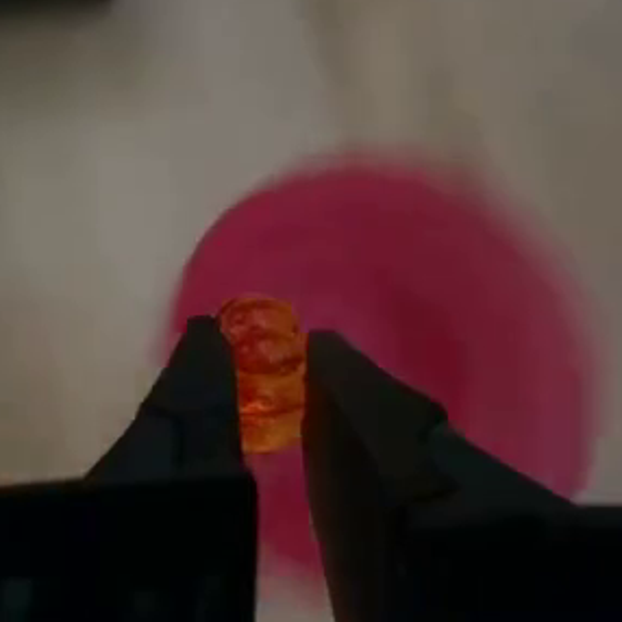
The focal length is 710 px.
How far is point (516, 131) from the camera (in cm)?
26.3
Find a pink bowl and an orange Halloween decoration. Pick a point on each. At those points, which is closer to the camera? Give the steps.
Pink bowl: at (372, 240), depth ≈ 23.7 cm
Orange Halloween decoration: at (262, 331), depth ≈ 11.3 cm
Compare the depths: 11.3 < 23.7
Answer: orange Halloween decoration
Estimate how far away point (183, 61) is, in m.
0.253
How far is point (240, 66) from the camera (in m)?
0.255
